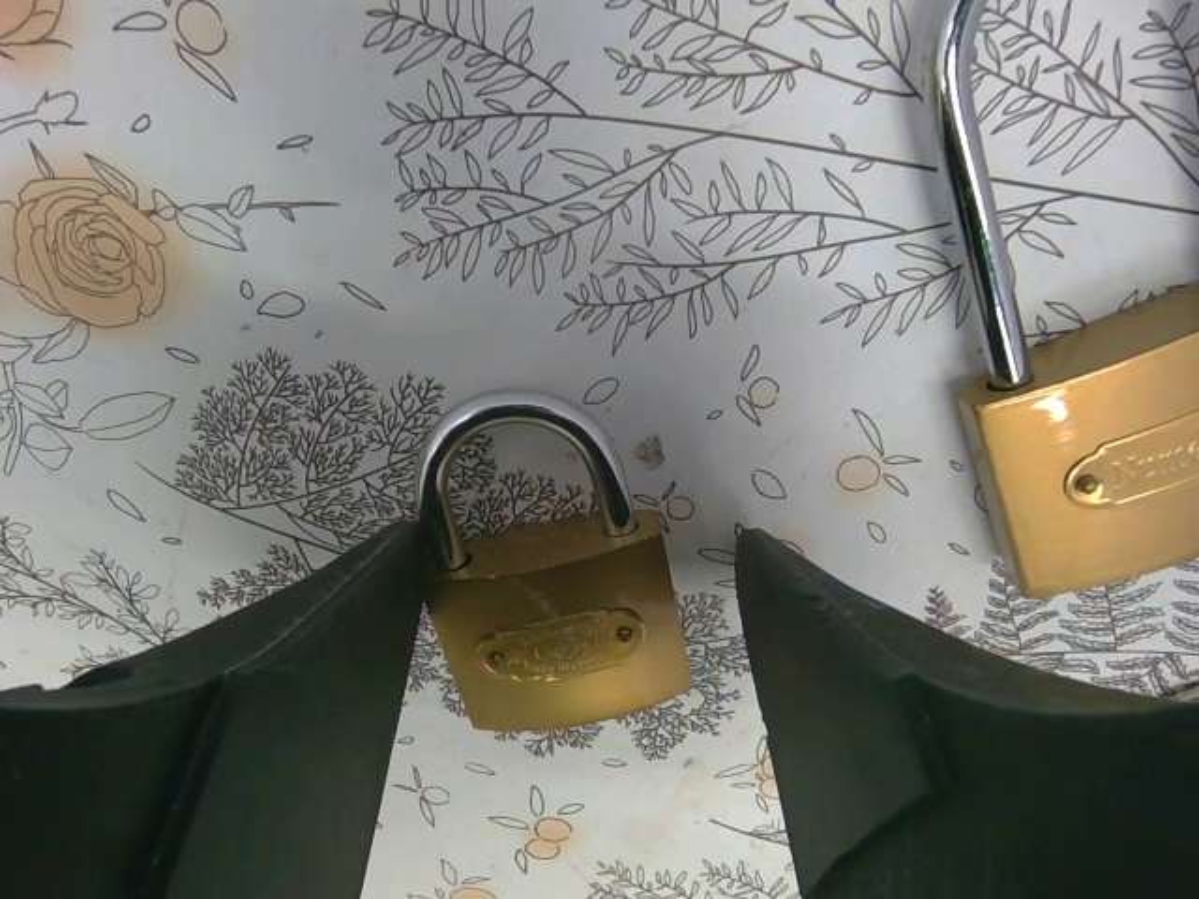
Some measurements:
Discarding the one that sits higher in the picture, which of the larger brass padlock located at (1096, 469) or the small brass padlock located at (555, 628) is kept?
the small brass padlock

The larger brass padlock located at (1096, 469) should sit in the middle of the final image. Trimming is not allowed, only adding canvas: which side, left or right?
right

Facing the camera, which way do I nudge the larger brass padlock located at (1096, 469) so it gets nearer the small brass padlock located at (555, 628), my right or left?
right

